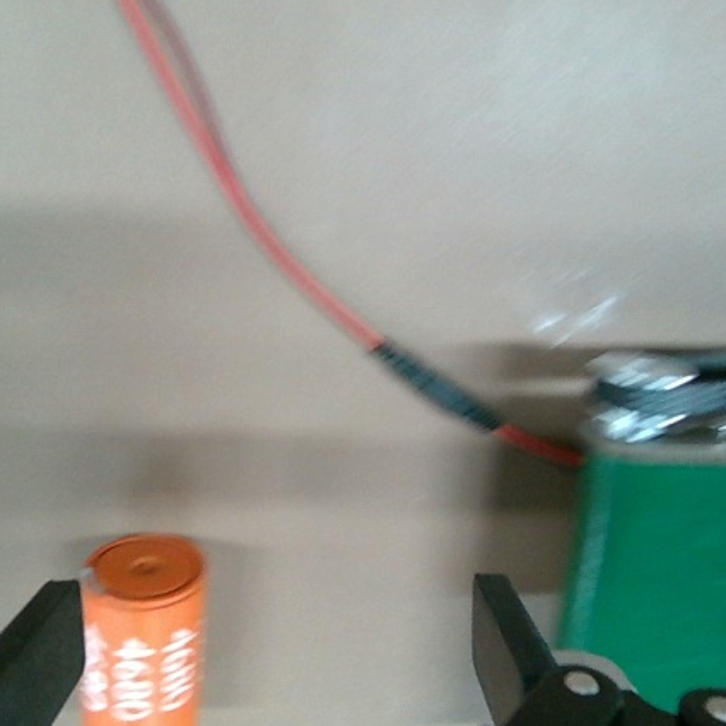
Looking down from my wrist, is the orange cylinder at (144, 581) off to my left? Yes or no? yes
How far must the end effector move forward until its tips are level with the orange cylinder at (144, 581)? 8 centimetres
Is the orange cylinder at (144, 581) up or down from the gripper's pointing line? down
